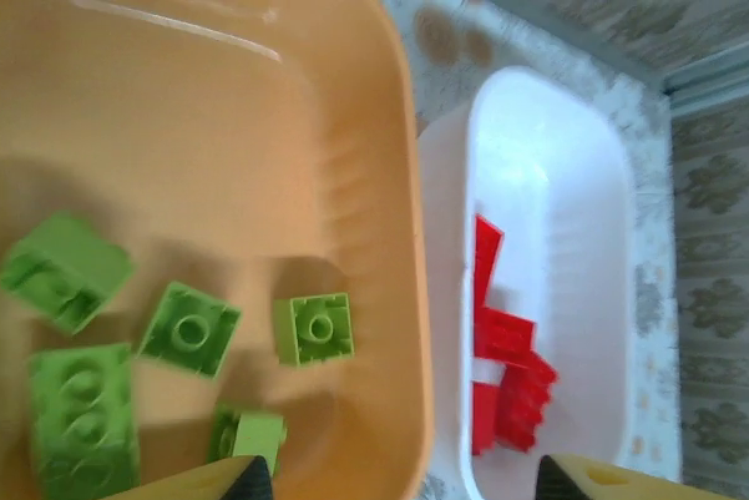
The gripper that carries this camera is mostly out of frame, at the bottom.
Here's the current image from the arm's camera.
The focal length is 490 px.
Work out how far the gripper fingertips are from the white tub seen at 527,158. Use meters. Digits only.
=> 0.31
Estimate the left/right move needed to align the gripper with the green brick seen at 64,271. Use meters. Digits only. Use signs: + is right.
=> -0.11
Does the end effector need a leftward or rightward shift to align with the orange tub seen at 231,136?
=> left
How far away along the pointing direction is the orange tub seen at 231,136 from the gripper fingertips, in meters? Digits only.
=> 0.17
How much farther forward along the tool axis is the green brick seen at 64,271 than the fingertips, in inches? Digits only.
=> 3
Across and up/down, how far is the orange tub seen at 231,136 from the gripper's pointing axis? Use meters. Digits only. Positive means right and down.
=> -0.08, -0.04
